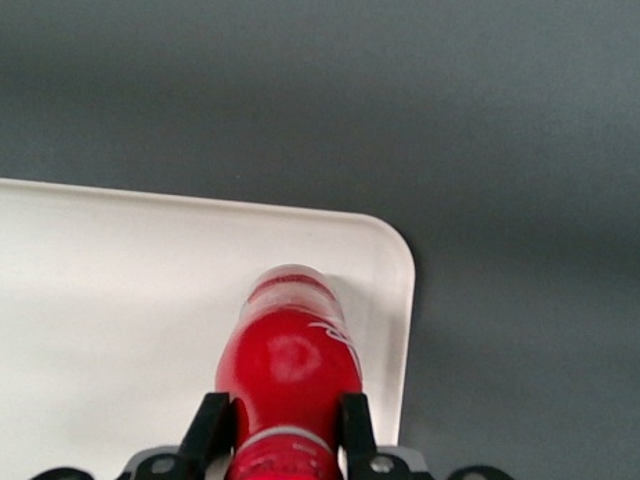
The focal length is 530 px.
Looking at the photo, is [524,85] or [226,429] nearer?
[226,429]

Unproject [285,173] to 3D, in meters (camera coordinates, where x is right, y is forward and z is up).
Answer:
(-0.021, 0.320, 0.040)

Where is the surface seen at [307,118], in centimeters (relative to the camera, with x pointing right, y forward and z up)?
(-0.8, 32.1, 7.3)

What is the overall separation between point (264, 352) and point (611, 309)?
0.808 feet

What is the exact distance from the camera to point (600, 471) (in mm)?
311

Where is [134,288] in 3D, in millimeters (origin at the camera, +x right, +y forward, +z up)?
(-112, 320, -29)

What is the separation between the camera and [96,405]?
31.8cm

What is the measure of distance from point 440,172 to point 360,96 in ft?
0.217

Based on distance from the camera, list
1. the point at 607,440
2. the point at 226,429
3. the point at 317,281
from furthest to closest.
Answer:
the point at 607,440 → the point at 317,281 → the point at 226,429

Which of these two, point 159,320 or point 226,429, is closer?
point 226,429

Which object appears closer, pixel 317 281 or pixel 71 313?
pixel 317 281

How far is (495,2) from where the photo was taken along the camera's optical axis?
321 millimetres

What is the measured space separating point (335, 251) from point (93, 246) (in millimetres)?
147

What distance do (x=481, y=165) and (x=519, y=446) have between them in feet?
0.548

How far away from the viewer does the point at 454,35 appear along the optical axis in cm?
32.1

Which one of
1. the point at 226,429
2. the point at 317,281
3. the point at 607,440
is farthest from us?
the point at 607,440

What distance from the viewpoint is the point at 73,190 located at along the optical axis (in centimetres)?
32.1

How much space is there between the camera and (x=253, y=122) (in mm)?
322

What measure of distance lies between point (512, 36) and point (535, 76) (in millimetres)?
28

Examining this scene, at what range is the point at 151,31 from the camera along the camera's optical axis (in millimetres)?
325

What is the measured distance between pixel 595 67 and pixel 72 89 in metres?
0.318

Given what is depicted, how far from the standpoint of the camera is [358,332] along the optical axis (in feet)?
1.041

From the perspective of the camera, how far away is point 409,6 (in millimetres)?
322
